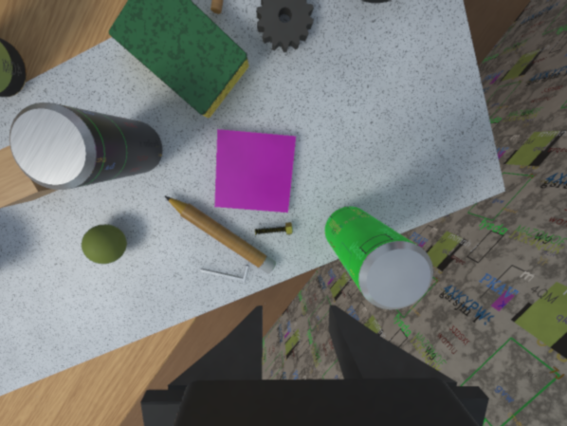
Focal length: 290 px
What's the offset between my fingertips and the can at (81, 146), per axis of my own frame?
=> Shift 13cm left, 9cm up and 5cm forward.
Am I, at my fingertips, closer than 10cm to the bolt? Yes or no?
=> No.
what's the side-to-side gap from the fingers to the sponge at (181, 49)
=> Approximately 9cm left.
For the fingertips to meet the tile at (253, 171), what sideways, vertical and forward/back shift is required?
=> It needs 3cm left, 6cm up and 17cm forward.
